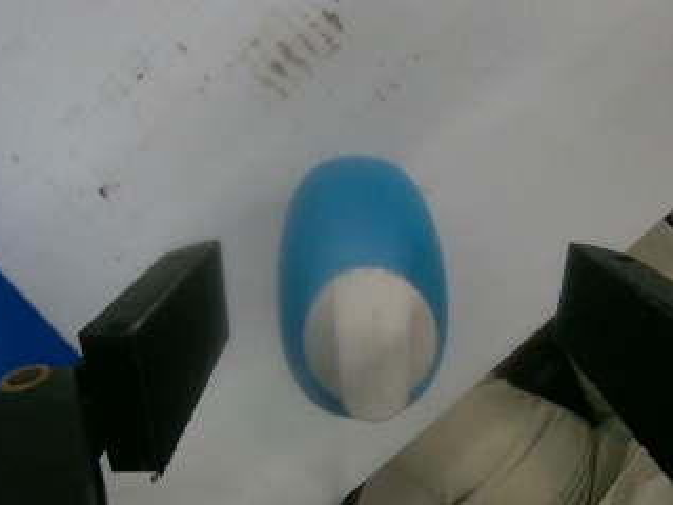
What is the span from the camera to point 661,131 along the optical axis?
0.949ft

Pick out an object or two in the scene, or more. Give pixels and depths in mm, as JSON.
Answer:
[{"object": "white cap", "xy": [371, 341], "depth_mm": 105}]

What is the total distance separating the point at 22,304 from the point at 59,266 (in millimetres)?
32

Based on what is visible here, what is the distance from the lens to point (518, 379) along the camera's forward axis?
1.606ft

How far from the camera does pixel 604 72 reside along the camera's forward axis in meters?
0.286

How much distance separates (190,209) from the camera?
0.293 meters

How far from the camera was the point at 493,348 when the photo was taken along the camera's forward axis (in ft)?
0.992

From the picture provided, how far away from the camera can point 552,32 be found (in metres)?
0.284

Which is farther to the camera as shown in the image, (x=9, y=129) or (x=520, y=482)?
(x=520, y=482)

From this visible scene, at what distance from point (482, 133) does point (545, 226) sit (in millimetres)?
73

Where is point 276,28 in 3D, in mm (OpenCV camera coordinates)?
(-37, -139, 283)

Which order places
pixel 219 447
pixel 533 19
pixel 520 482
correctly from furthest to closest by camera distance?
1. pixel 520 482
2. pixel 219 447
3. pixel 533 19

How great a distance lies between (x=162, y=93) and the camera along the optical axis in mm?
286

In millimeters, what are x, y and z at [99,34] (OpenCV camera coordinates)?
(-146, -134, 283)

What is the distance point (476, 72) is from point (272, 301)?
19.6 centimetres

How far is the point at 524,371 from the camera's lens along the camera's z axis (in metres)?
0.493

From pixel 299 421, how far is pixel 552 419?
0.287 m

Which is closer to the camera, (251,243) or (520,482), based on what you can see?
(251,243)
